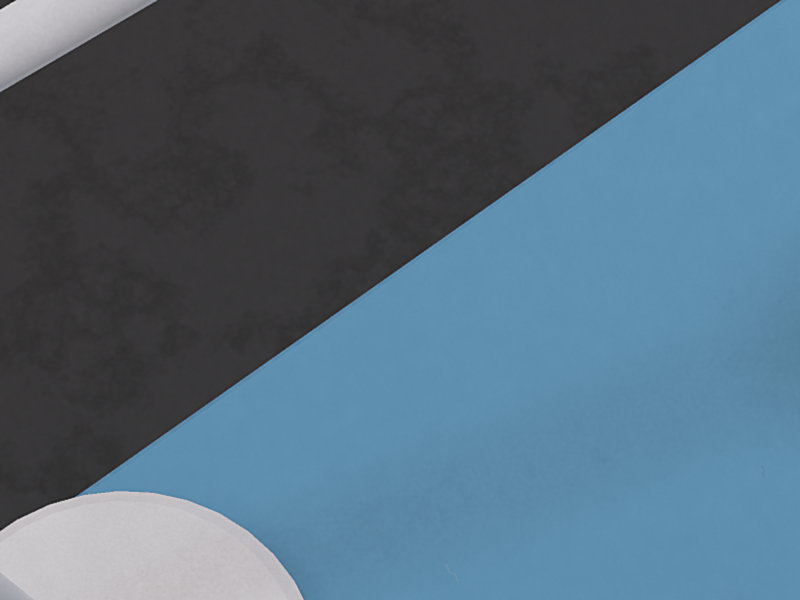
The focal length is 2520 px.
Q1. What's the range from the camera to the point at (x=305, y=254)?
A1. It's roughly 1.76 m from the lens.

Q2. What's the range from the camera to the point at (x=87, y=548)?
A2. It's roughly 0.76 m from the lens.

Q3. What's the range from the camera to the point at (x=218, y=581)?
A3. It's roughly 0.76 m from the lens.

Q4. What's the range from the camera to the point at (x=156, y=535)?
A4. It's roughly 0.77 m from the lens.

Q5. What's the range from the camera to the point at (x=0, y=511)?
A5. It's roughly 1.68 m from the lens.

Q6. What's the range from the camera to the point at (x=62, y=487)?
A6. It's roughly 1.69 m from the lens.

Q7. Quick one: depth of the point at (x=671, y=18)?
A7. Maybe 1.84 m.

